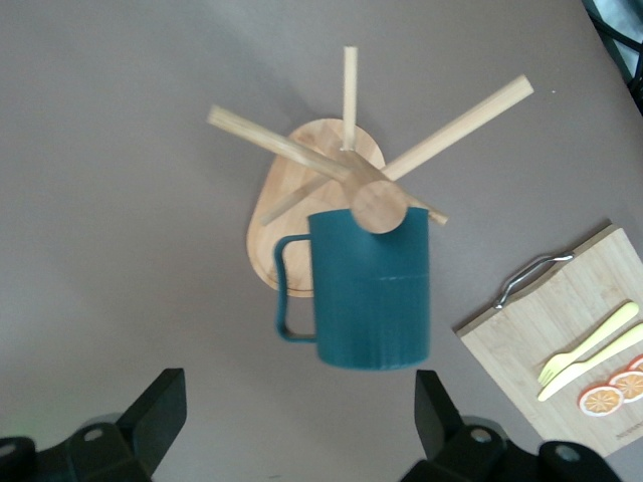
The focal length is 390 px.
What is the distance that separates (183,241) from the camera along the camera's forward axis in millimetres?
474

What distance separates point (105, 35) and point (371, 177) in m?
0.38

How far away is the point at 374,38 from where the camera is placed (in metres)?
0.41

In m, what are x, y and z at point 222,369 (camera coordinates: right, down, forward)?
(-0.140, 0.170, 0.535)

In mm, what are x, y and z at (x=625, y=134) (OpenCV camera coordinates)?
(351, -130, 451)

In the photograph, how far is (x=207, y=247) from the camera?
47.8 centimetres

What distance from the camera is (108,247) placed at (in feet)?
1.55

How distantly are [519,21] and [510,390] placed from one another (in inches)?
18.29

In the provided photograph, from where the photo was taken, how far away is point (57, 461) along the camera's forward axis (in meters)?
0.10

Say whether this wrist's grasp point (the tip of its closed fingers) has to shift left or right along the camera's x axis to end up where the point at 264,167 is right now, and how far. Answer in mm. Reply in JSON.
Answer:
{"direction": "left", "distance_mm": 59}

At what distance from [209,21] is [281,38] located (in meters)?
0.08

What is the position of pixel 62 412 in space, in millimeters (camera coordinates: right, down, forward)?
(-373, 238, 550)

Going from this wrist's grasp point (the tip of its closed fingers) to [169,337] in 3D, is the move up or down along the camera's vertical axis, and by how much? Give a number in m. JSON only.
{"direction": "down", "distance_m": 0.061}

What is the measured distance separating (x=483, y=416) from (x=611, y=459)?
9.20 inches

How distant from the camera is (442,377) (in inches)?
21.73

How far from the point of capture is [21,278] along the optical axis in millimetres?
483

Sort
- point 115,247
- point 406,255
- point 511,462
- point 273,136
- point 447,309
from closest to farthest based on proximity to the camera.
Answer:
point 511,462 → point 273,136 → point 406,255 → point 115,247 → point 447,309

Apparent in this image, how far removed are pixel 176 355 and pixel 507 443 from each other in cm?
49.9

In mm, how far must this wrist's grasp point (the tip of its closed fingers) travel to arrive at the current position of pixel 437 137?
137

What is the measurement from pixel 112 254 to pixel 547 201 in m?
0.54

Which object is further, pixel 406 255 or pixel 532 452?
pixel 532 452

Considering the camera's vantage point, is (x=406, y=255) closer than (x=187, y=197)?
Yes

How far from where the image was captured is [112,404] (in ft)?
1.80

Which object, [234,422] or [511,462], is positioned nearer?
[511,462]

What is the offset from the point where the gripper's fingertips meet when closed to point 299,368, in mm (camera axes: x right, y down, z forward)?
(-24, 107, 374)

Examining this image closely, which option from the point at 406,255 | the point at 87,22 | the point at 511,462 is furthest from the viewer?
the point at 87,22

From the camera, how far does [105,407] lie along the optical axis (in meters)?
0.55
